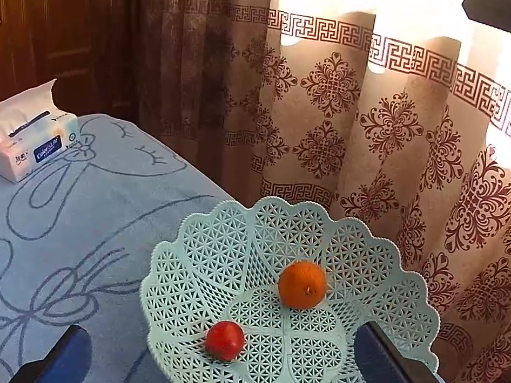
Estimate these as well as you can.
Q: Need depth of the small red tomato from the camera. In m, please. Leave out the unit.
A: 0.218
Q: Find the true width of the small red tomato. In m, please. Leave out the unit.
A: 0.027
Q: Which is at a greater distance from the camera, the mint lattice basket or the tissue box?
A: tissue box
